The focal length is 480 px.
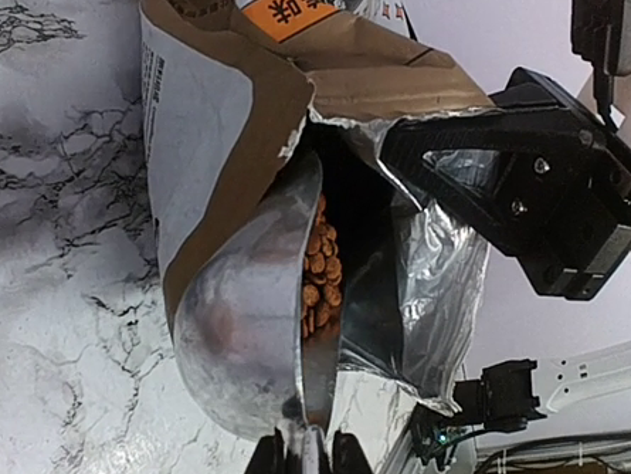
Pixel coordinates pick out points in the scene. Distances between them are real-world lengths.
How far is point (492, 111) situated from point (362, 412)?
321 millimetres

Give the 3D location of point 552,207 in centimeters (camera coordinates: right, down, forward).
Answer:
(9.9, -1.1, 18.4)

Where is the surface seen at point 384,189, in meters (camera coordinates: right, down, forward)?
(0.032, -0.022, 0.217)

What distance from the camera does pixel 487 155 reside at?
0.191 meters

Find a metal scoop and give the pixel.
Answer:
(246, 325)

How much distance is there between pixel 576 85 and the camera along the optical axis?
2.136ft

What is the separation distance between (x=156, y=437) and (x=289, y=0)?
0.673 ft

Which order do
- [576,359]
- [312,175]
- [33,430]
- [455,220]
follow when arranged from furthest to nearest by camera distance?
[576,359], [455,220], [33,430], [312,175]

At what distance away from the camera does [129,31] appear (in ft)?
0.805

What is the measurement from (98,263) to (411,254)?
0.471 feet

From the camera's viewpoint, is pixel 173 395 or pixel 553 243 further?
pixel 173 395

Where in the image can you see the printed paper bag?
(254, 68)

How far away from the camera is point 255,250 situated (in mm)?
110

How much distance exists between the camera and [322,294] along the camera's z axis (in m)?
0.160

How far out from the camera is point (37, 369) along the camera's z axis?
0.546 ft

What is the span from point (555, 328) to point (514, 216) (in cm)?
65.2

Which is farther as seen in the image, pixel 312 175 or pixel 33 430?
pixel 33 430

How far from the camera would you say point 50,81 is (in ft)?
0.634

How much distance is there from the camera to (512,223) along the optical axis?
19.1 centimetres
